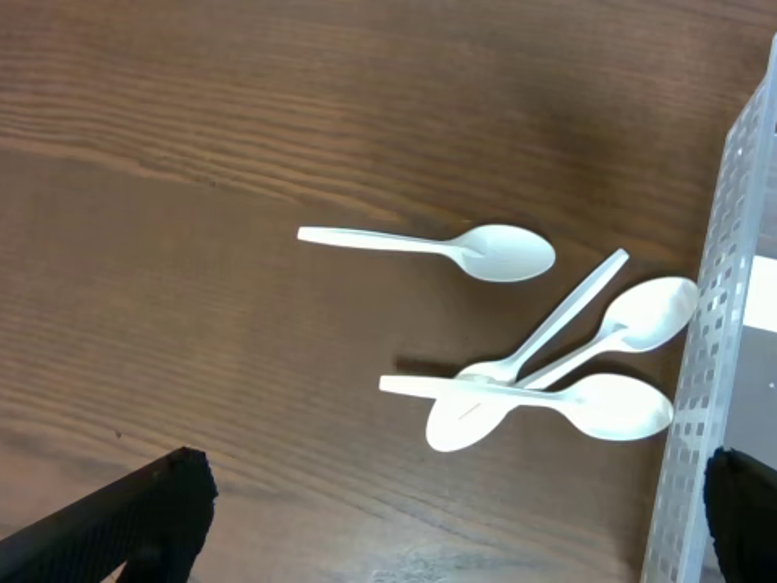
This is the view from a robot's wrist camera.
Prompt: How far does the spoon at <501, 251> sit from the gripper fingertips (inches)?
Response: 9.7

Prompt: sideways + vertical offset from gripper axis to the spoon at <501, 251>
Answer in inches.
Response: right 1.2 / down 2.0

